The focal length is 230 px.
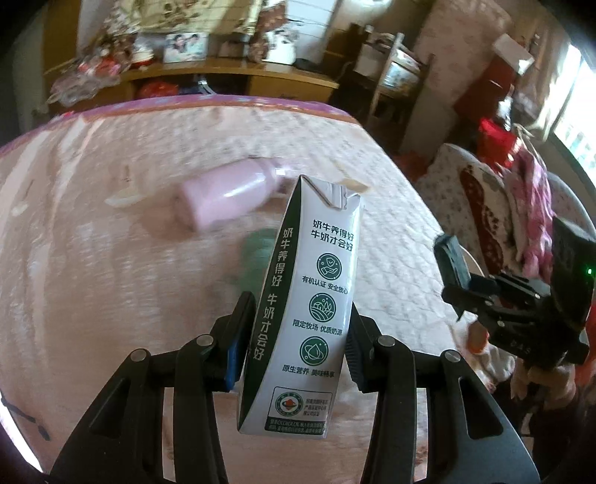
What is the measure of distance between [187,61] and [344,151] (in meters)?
1.20

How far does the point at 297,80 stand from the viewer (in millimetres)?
1110

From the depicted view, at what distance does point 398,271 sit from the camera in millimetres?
313

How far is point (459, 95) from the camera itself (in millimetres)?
1088

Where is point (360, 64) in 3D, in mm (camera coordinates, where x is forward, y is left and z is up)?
(1177, -449, 1232)

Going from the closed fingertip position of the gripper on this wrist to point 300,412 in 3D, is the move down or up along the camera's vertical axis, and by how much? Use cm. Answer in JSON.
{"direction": "down", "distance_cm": 3.1}

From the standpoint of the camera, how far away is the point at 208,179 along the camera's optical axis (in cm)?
22.7

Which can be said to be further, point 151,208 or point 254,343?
point 151,208

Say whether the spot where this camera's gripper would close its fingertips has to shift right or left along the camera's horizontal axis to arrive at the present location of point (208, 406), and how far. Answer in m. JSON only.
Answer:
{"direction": "left", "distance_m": 0.024}

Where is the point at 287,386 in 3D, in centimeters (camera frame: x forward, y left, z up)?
(7.5, 0.3, -5.4)

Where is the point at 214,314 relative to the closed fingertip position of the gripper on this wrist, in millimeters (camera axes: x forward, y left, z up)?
(84, 80, -36)

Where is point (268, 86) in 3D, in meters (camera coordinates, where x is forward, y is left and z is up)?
(1.099, 0.154, 0.913)

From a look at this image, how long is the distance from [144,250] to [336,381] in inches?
9.80

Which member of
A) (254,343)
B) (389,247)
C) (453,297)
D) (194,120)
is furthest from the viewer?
(194,120)

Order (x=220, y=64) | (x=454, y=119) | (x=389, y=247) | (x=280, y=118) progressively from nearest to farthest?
(x=389, y=247), (x=280, y=118), (x=220, y=64), (x=454, y=119)

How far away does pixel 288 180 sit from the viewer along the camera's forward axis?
30.0 cm

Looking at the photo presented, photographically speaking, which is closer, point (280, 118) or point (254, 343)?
point (254, 343)

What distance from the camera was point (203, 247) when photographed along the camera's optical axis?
255 millimetres

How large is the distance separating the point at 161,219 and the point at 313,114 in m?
0.52

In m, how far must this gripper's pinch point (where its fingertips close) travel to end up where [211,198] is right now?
0.15

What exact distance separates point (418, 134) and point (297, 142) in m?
1.43

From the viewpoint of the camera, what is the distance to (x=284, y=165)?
30.4 cm

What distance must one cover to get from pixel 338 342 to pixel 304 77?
1.45 m

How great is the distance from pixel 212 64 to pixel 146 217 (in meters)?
1.22

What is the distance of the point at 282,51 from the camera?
1.13 meters

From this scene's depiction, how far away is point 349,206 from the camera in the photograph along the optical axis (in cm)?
11.1

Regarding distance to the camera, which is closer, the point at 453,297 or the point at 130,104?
the point at 453,297
